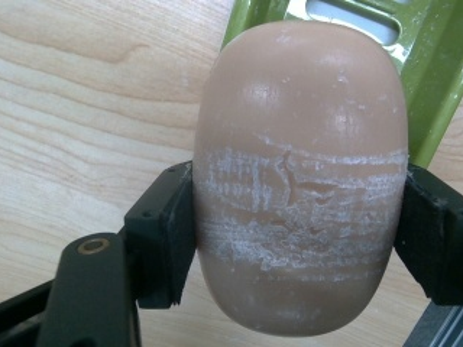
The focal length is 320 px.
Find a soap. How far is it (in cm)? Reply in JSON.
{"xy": [298, 169], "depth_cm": 7.0}
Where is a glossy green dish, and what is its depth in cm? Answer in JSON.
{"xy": [444, 29], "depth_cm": 13.1}
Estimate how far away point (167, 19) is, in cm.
14.5
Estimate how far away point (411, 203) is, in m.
0.084
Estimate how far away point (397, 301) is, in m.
0.188
